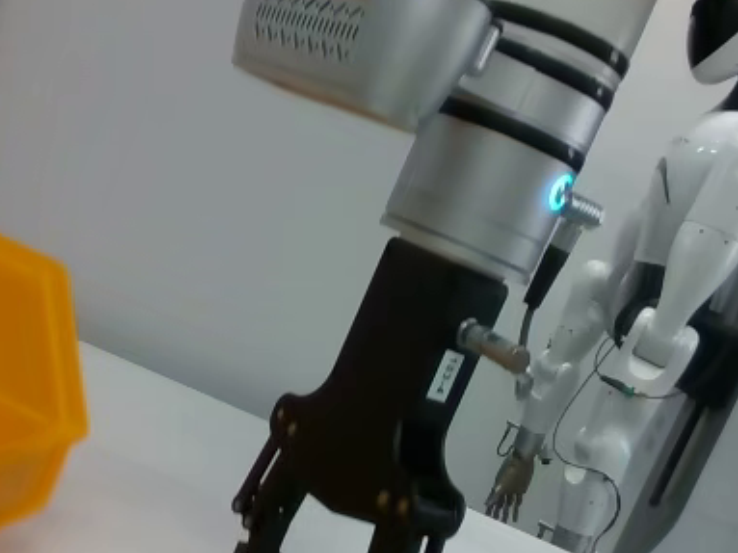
<question>does point (124, 449) sit further than 100 cm away from the lens
Answer yes or no.</question>
<answer>no</answer>
<question>Checking: how far is point (85, 311) from my camera right now?</question>
<answer>84.9 cm</answer>
<question>What's the camera's distance to point (54, 309)?</question>
<answer>47.6 cm</answer>
<question>Answer this for the image: point (596, 436) closer to the camera than point (438, 56)? Answer yes or no.</question>
<answer>no</answer>
<question>Find the distance between point (656, 511) and the camera.</question>
<answer>210.6 cm</answer>
<question>how about point (503, 459), is it farther than 600 cm from the camera
Answer yes or no.</question>
<answer>no</answer>
